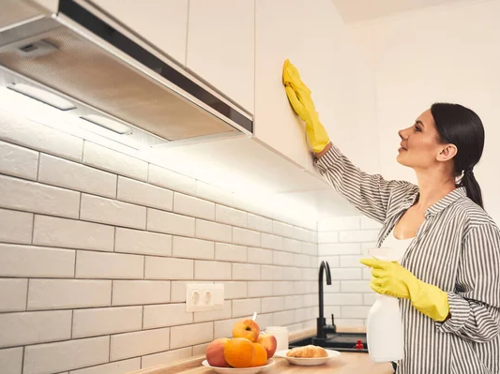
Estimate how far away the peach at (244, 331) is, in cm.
167.2
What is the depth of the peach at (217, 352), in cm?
152.4
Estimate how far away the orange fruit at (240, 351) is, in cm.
149.3
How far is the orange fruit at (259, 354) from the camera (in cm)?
154.3
